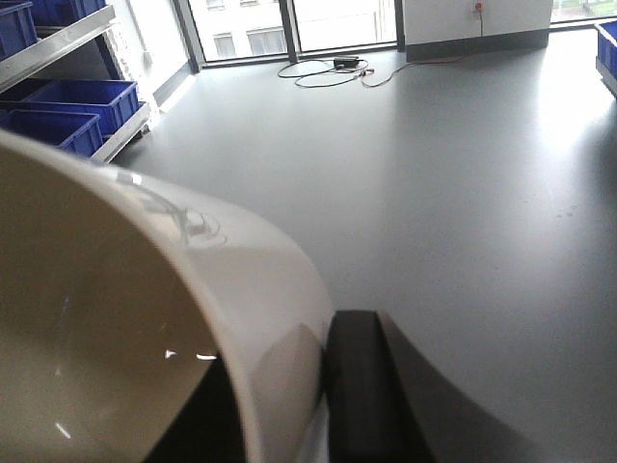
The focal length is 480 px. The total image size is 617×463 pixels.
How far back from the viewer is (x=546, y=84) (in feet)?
8.320

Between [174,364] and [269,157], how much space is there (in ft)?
7.734

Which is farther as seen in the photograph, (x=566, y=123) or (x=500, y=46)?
(x=500, y=46)

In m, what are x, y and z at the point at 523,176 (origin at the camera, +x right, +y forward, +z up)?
(0.851, 1.853, 0.147)

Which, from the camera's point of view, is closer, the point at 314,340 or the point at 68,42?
the point at 314,340

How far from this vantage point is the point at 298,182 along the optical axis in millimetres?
2243

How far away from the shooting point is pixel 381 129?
250.9 cm

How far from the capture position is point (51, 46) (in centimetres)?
219.4

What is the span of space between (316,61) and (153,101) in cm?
127.5

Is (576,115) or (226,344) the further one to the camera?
(576,115)

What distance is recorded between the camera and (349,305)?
1.548 m

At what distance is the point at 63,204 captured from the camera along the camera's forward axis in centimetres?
14.9

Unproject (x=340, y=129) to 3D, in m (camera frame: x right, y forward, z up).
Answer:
(0.197, 2.612, 0.464)

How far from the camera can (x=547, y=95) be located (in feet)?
7.952

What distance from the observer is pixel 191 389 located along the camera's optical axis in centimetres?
16.7

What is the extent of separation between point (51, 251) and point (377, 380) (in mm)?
125

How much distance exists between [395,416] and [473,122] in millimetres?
2455
